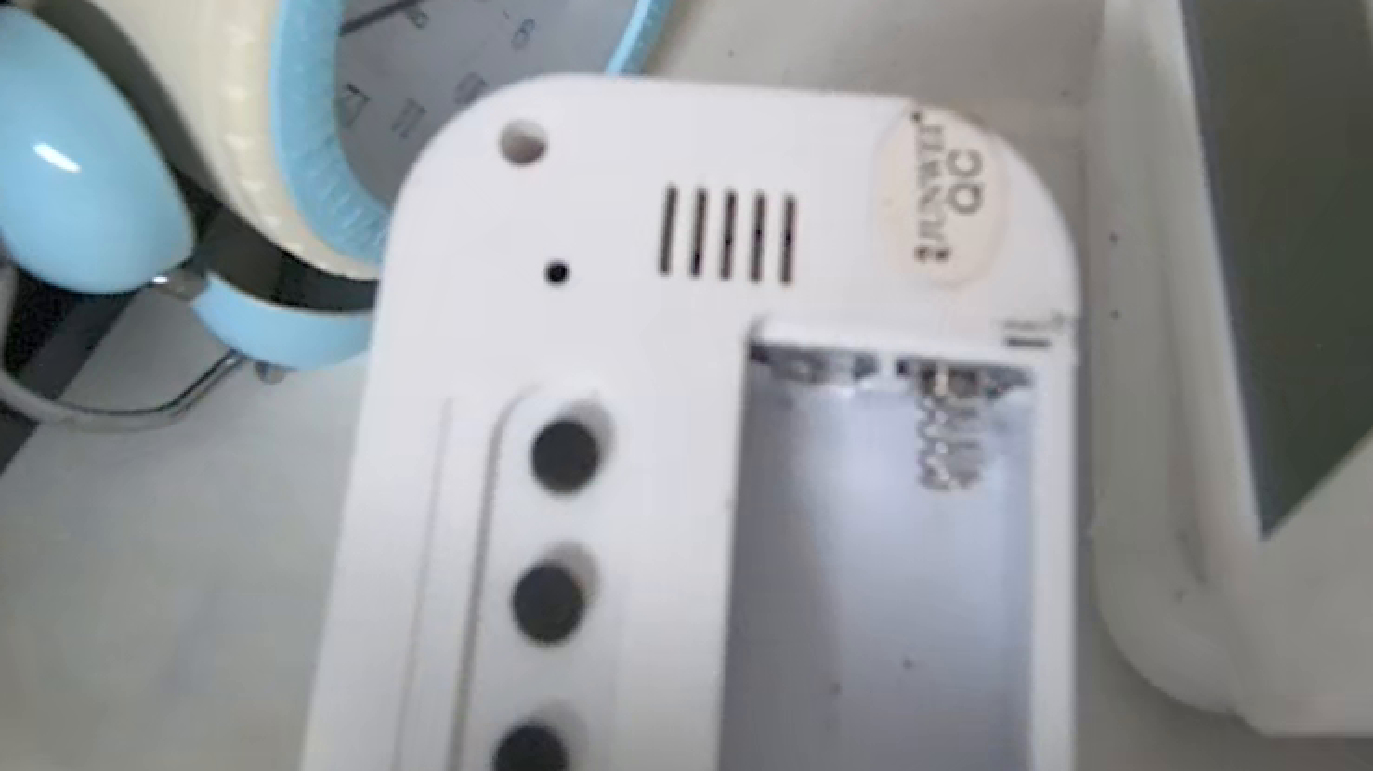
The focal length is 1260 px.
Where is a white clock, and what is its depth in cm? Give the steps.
Position in the image: (703, 636)
Endpoints: (311, 696), (1074, 696)
Apparent span = 1074 - 311 = 763 px
Actual span ≈ 5.3 cm
Depth = focal length × actual span / apparent span = 1260 × 5.3 / 763 = 8.8 cm
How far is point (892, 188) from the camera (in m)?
0.098
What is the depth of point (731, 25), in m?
0.204
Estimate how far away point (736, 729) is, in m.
0.091
